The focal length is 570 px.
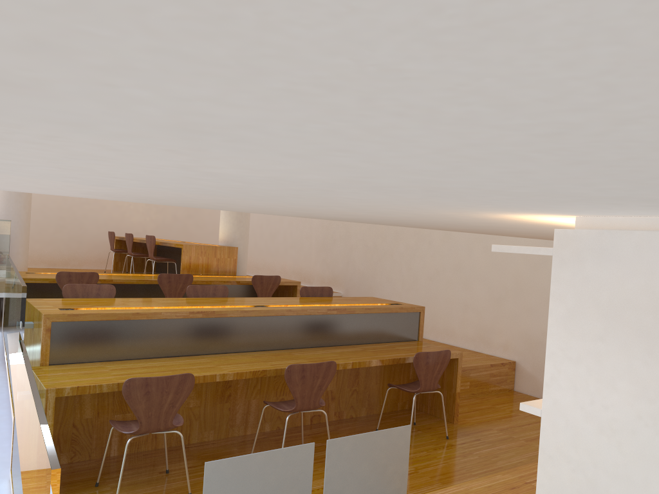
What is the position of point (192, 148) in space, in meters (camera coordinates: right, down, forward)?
(-0.13, -0.10, 0.56)

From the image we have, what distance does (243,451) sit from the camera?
3862mm

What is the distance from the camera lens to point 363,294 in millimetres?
8223

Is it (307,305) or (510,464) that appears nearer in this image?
(510,464)

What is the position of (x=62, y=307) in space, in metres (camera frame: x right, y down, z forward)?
(-1.75, 0.39, 3.73)

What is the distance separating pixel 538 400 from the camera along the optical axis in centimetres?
123

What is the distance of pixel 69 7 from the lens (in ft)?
0.70

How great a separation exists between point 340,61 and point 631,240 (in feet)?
3.09

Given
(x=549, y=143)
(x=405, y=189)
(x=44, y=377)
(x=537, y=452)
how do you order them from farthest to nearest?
1. (x=537, y=452)
2. (x=44, y=377)
3. (x=405, y=189)
4. (x=549, y=143)

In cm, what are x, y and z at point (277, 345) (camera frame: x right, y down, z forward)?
(-40, 75, 437)

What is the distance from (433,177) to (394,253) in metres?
7.10

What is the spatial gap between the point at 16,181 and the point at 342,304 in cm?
393

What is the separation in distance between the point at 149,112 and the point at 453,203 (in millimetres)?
719

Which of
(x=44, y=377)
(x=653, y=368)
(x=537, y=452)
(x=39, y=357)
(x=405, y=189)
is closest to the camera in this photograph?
(x=405, y=189)

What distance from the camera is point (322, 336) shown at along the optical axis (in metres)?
4.61

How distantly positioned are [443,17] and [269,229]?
10398 millimetres

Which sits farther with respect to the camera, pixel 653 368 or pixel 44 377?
pixel 44 377

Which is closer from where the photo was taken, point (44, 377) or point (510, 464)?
point (44, 377)

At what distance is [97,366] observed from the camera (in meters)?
3.49

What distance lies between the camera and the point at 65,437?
3475 mm

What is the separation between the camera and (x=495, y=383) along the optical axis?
5883mm

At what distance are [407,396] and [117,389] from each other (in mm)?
2765

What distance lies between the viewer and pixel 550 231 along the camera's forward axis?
6.59 feet
